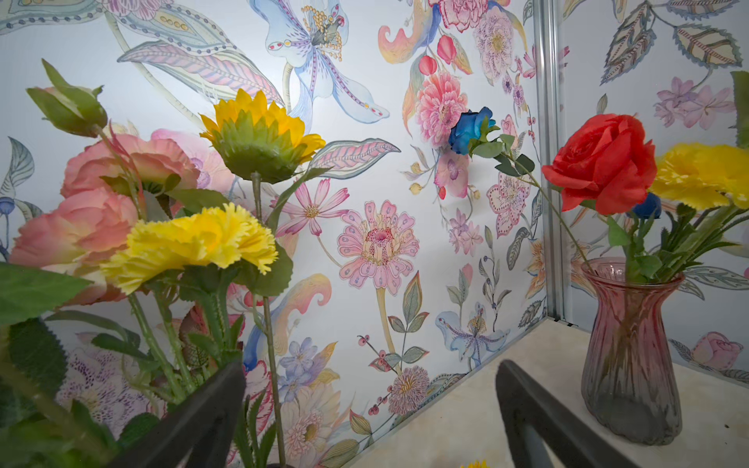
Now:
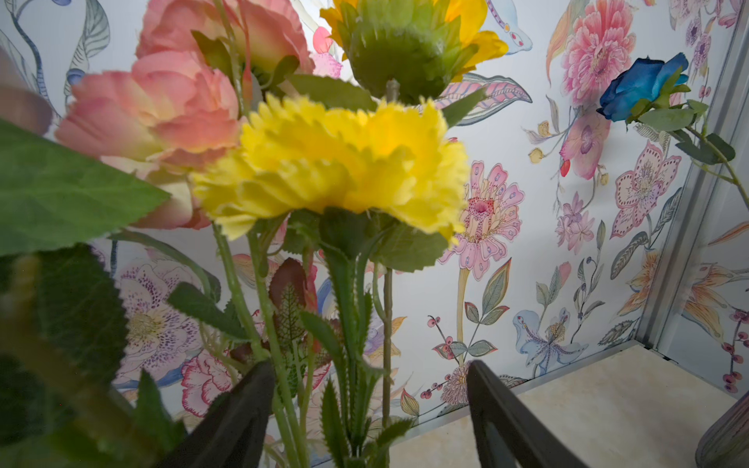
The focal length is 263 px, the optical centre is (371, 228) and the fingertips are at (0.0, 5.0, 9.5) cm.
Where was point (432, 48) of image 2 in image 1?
[271, 153]
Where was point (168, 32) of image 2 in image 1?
[83, 179]
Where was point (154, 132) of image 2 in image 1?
[76, 244]
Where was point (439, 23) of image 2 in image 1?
[274, 137]
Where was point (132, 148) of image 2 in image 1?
[62, 256]
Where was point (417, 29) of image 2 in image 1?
[258, 144]
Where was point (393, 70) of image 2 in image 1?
[253, 166]
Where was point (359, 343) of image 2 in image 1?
[226, 343]
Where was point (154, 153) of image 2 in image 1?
[77, 256]
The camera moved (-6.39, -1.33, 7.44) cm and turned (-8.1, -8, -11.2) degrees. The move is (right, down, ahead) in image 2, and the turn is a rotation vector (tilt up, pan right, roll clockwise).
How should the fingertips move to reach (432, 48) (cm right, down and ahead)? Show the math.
In image 1: (271, 153)
Lens distortion: small
Corrected for the turn = (271, 153) rotated by (8.1, 8, 11.2) degrees = (327, 100)
Disparity in x = 327 - 432 = -105 px
Pixels from centre = 327 - 371 = -44 px
Depth = (focal length * move right - pixels from centre * move ahead) / disparity = (263 * (-6.39) - (-44) * 7.44) / (-105) = (-1680.57 - (-327.36)) / (-105) = -1353.21 / (-105) = 12.9 cm
Right of the camera: about 3.0 cm
Down from the camera: about -8.2 cm
From the fingertips = (right, down, depth) - fingertips = (3.0, -8.2, 12.9) - (0.0, 5.0, 9.5) = (3.0, -13.2, 3.4) cm
Between the fingers? no
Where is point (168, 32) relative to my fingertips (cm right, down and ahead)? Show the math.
In image 1: (83, 179)
Lens distortion: small, but non-square pixels can throw off triangulation
Depth: about 9.5 cm
Right of the camera: about -7.3 cm
Down from the camera: about -6.6 cm
From the fingertips = (right, down, depth) - fingertips = (-7.3, -6.6, 9.5) - (0.0, 5.0, 9.5) = (-7.3, -11.6, 0.0) cm
Between the fingers? no
